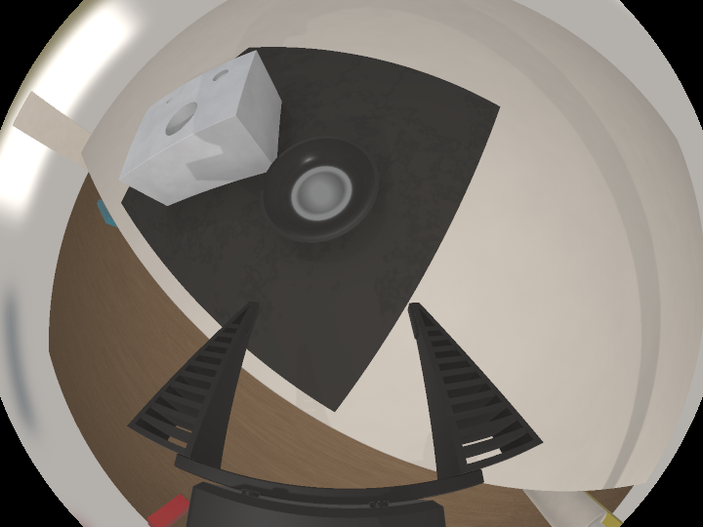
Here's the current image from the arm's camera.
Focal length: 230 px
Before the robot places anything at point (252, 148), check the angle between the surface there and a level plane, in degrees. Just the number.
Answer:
90
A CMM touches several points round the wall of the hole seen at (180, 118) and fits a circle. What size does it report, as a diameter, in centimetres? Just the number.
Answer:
3.7
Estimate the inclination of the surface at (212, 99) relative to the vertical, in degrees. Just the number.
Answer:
90
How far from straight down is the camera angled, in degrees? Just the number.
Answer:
12
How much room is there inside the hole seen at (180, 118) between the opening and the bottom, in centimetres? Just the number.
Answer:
1.4
